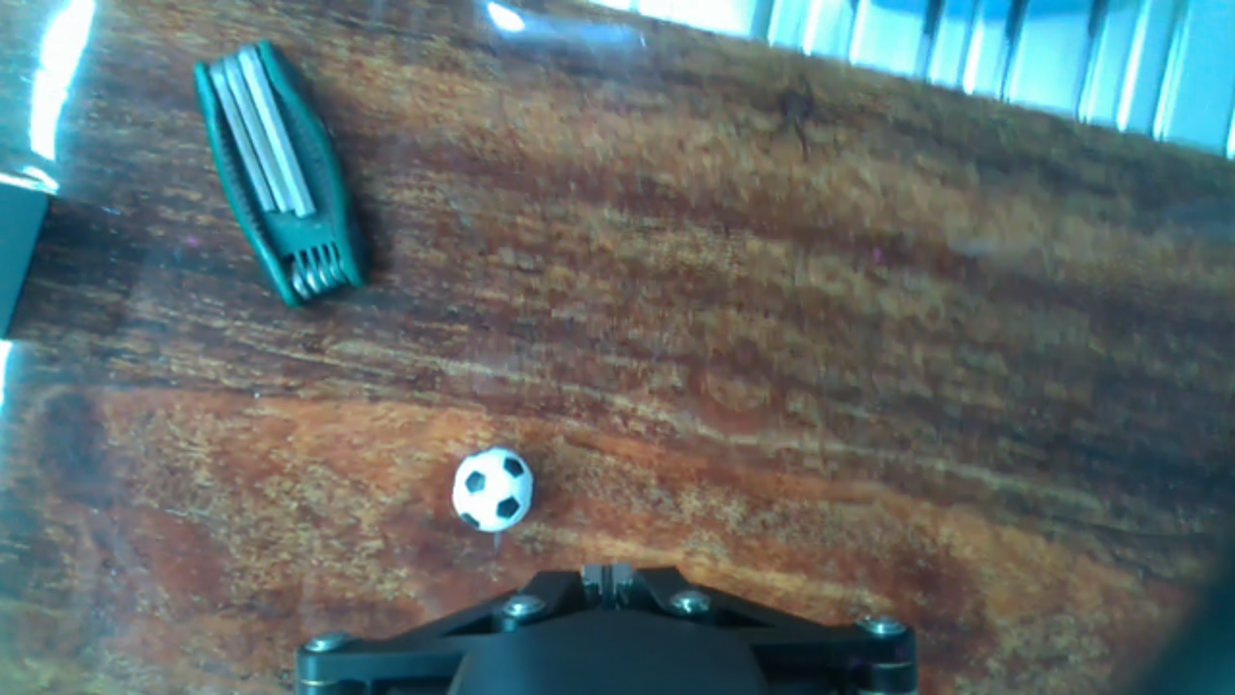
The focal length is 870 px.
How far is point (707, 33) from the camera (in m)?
0.404
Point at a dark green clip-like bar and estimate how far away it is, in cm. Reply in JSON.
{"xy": [280, 172], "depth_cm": 37.4}
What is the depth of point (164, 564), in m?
0.391
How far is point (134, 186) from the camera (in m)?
0.387
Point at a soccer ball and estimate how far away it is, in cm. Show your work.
Location: (494, 489)
Edge pixels: (493, 448), (493, 531)
Size in the image = 531 − 448 = 83 px
Real size ≈ 3.5 cm
Depth = focal length × real size / size in the image = 870 × 3.5 / 83 = 36.7 cm
